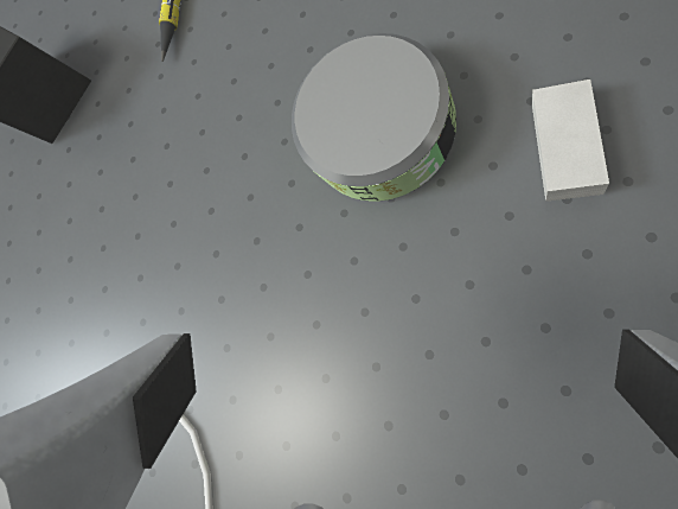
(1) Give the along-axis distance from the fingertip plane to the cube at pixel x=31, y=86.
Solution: approx. 0.230 metres
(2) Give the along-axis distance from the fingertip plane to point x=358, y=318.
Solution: approx. 0.120 metres
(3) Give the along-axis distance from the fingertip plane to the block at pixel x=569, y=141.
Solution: approx. 0.113 metres
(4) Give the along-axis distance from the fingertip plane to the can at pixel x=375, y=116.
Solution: approx. 0.131 metres
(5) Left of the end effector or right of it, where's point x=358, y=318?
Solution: left
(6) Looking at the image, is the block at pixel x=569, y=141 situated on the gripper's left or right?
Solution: right
